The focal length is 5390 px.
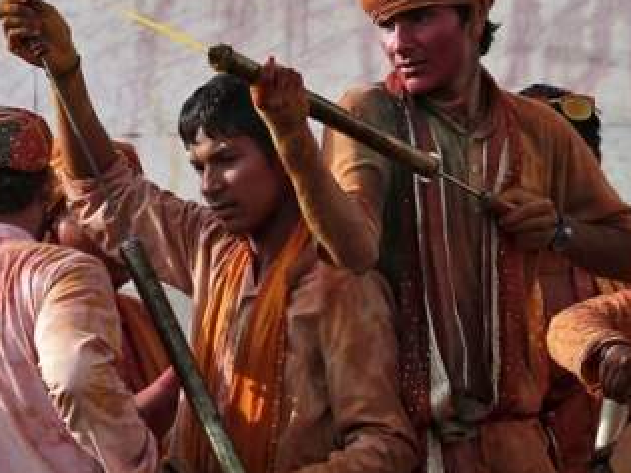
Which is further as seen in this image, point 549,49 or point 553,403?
point 549,49

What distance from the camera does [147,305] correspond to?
478 inches

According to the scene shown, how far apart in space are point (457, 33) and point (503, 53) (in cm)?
257

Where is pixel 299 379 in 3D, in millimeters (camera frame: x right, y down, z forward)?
(-37, 328, 12360)

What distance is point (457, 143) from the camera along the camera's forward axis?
42.3 ft

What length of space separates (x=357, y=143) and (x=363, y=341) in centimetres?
58

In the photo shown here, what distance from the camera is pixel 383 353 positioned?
12.4 meters

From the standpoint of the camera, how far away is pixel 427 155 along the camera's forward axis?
12391mm

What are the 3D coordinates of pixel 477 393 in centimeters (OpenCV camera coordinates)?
(38, 37, 1260)

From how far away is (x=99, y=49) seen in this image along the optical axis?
51.4 feet

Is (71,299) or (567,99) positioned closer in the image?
(71,299)

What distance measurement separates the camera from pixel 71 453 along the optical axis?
11.8 meters

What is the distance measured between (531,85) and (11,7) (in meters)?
3.15

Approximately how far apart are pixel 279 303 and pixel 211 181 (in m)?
0.35

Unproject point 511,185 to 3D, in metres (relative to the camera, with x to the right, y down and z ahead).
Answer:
(0.47, -0.12, 12.86)

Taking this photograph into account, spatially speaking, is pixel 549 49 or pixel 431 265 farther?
pixel 549 49

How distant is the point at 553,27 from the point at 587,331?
11.9 ft

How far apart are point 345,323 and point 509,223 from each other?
52 cm

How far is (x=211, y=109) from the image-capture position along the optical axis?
41.4ft

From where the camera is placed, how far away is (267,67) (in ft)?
38.5

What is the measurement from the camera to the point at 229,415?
40.8 ft
